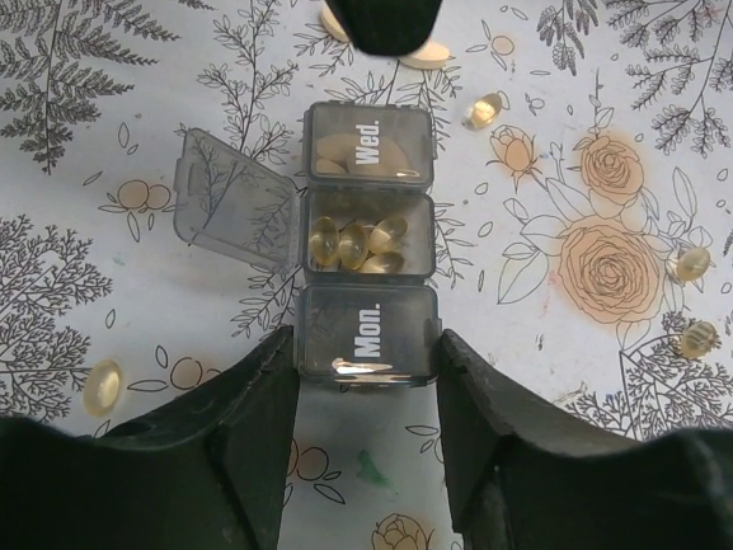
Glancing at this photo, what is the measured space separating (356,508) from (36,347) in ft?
0.343

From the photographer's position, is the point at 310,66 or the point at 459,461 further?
the point at 310,66

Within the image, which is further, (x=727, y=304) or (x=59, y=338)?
(x=727, y=304)

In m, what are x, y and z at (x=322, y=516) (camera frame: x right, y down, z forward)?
(-0.013, 0.070, 0.142)

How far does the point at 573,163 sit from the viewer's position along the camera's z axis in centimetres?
18.6

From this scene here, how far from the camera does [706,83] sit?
8.10 inches

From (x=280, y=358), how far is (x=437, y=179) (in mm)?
92

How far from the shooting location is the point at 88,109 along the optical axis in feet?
0.547

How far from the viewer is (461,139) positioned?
0.182 metres

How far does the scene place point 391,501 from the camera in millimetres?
145

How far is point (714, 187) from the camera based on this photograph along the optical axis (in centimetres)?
19.1

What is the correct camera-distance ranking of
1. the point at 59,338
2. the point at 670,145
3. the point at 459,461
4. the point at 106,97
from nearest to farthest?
the point at 459,461, the point at 59,338, the point at 106,97, the point at 670,145

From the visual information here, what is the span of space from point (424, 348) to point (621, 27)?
0.566ft

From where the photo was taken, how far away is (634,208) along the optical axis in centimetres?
18.4

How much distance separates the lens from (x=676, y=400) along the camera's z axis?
165mm

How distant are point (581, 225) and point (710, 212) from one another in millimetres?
56

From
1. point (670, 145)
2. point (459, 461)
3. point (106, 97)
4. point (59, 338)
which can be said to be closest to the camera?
point (459, 461)

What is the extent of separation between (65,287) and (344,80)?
117 mm

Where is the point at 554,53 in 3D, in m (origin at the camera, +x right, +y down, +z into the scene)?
(0.076, -0.090, 0.199)

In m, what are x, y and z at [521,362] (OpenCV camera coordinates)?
(0.051, 0.029, 0.162)

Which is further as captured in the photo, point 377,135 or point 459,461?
point 377,135

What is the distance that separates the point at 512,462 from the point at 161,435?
0.049 meters

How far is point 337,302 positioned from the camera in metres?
0.136
